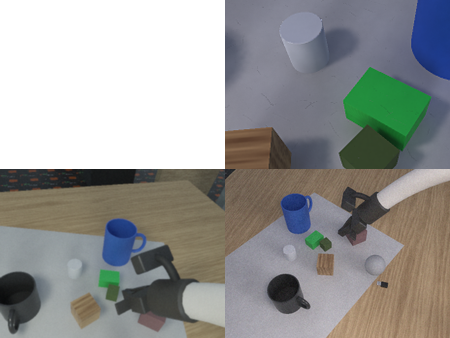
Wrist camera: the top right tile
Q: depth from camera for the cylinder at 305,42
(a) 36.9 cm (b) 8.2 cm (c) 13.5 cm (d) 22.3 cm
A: (d) 22.3 cm
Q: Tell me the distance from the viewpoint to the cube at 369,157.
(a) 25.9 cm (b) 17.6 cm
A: (b) 17.6 cm
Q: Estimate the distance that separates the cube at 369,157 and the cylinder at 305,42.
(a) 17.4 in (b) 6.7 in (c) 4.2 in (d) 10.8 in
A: (c) 4.2 in
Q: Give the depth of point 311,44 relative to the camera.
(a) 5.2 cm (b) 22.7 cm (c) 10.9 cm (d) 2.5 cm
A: (b) 22.7 cm
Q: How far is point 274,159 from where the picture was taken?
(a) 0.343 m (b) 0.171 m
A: (b) 0.171 m
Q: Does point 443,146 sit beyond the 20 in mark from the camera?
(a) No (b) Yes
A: (a) No
